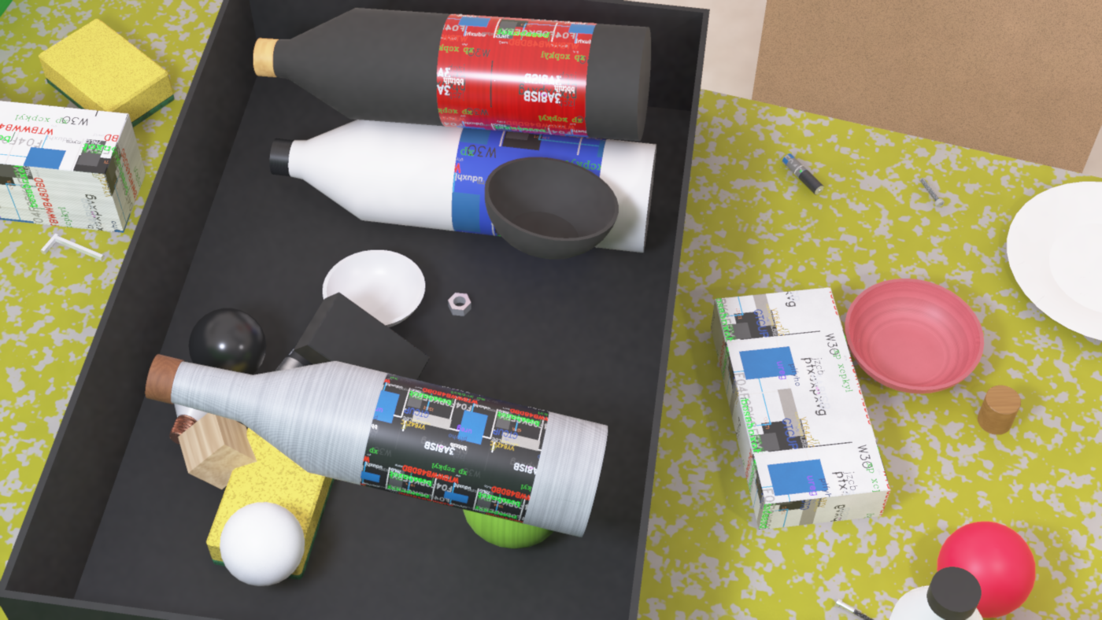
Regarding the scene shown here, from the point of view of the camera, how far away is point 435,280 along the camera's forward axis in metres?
1.317

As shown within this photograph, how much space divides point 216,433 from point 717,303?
39.3 cm

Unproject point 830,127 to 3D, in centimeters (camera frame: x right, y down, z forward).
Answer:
(24.5, -16.0, 142.6)

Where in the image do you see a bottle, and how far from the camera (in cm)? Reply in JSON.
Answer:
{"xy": [471, 71], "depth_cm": 123.5}

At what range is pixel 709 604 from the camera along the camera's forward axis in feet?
3.769

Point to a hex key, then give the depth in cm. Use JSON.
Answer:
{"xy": [72, 245], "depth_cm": 133.3}

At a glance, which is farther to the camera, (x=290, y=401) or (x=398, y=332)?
(x=398, y=332)

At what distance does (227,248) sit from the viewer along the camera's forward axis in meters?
1.335

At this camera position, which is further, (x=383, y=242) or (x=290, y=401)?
(x=383, y=242)

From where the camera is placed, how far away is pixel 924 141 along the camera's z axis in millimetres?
1418

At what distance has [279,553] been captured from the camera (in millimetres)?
1082

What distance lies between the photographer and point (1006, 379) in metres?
1.267

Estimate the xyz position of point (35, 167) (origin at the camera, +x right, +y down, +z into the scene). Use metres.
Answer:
(-0.411, -0.113, 1.292)

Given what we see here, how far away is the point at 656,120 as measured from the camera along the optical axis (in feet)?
4.676

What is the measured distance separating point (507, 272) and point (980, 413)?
1.275 ft

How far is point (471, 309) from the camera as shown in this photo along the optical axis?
51.15 inches

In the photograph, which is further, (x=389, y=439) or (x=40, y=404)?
(x=40, y=404)

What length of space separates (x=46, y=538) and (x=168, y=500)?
0.412 ft

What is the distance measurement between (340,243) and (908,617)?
1.893 feet
